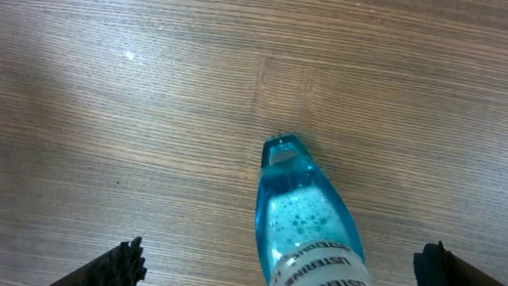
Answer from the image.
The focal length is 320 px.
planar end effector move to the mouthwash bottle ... right by 10 mm, up by 6 mm
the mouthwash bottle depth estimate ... 89 mm
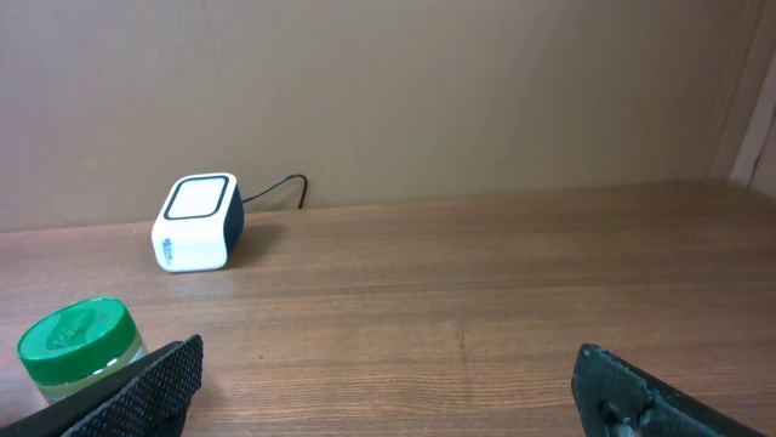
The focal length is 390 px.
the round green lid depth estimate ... 267 mm
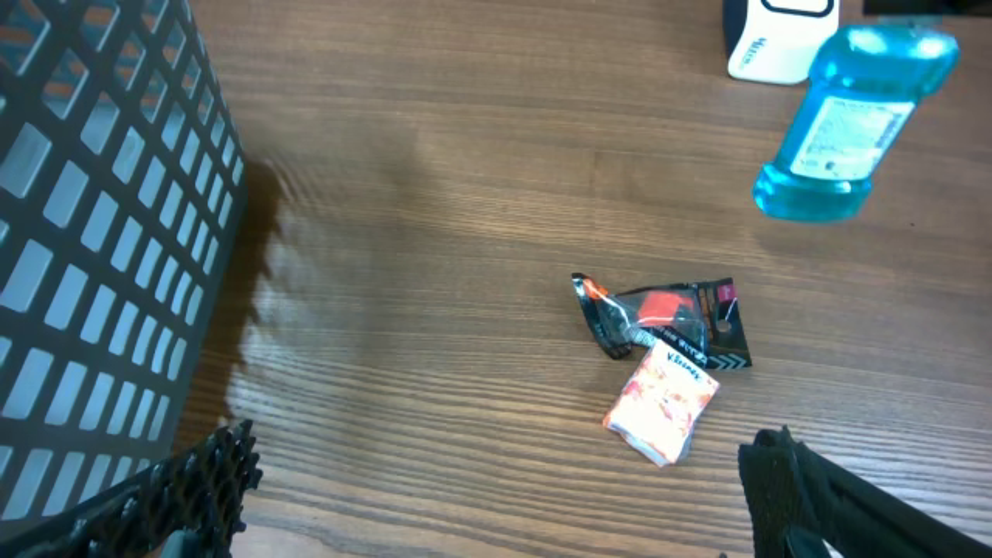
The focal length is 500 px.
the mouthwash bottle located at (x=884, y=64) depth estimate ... 290 mm
